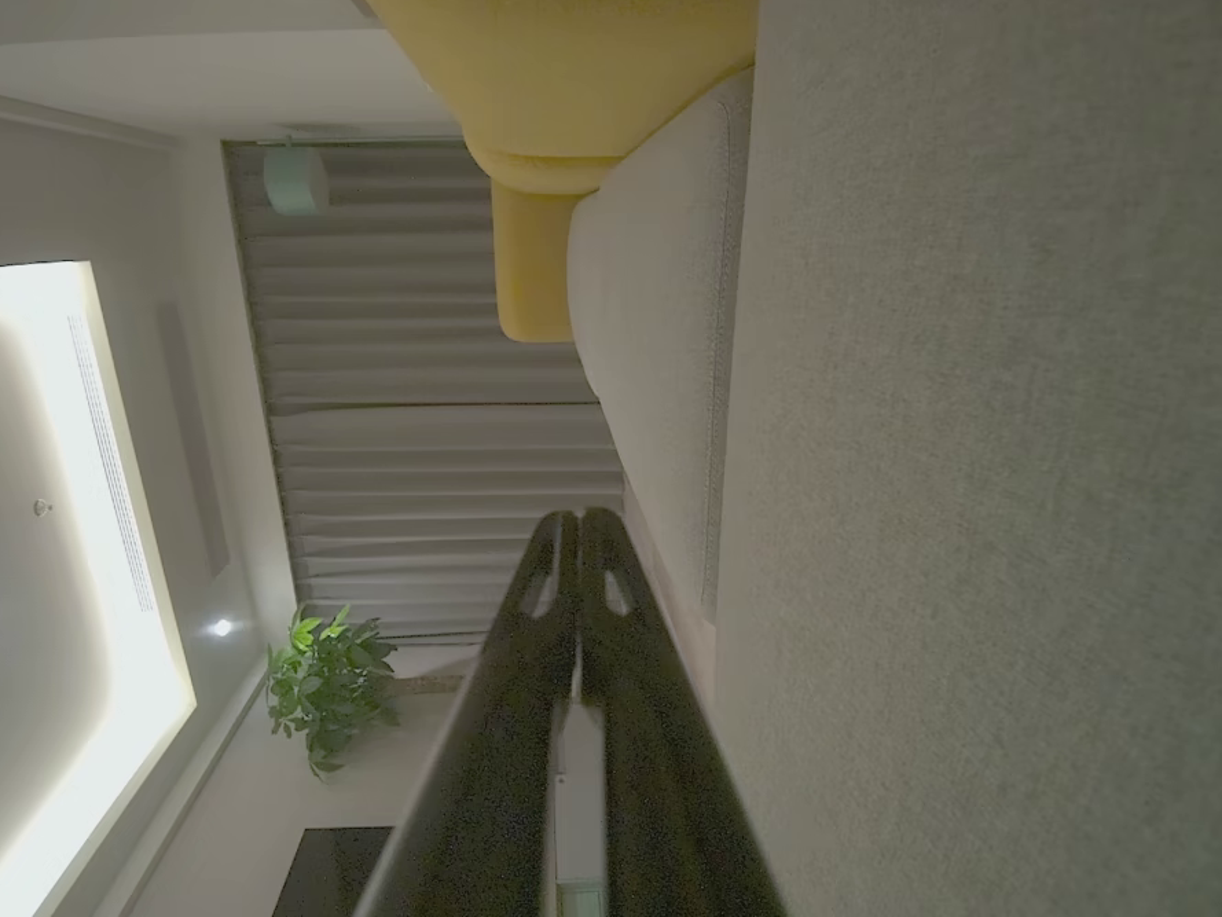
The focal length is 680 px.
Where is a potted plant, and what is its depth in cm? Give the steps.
Location: (330, 671)
Edges: (291, 633), (365, 729)
Size in pixels = √((365 - 291)² + (729 - 633)²) = 121 px
True size ≈ 65.9 cm
Depth = focal length × true size / size in pixels = 680 × 65.9 / 121 = 370.3 cm
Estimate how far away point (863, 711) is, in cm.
24.0
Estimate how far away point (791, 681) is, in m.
0.31
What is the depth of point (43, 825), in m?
2.50
